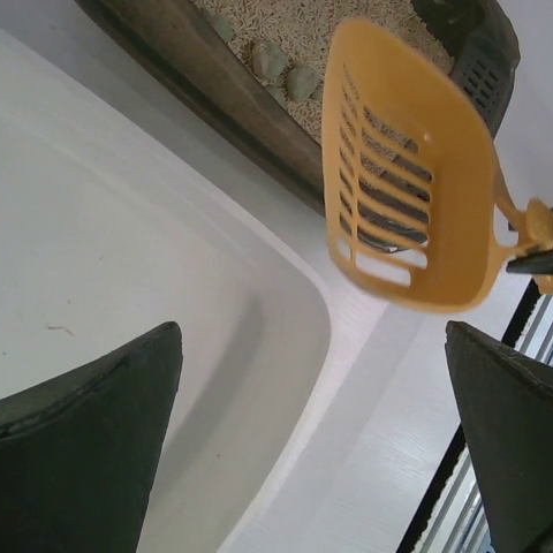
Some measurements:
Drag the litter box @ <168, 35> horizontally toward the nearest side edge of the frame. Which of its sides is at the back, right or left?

right

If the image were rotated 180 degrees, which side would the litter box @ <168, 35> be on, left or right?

right

